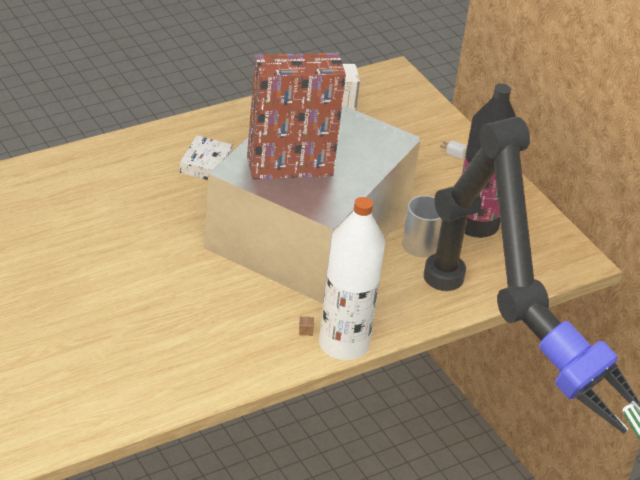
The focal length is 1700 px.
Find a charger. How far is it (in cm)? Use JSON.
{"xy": [455, 149], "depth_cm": 334.2}
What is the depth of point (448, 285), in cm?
303.7
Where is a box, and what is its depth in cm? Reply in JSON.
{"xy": [203, 156], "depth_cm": 324.0}
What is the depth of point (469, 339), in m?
4.03
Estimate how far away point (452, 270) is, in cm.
303.7
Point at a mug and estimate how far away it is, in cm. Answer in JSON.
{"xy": [421, 227], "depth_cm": 307.1}
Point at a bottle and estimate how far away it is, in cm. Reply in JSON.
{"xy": [352, 284], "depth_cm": 278.1}
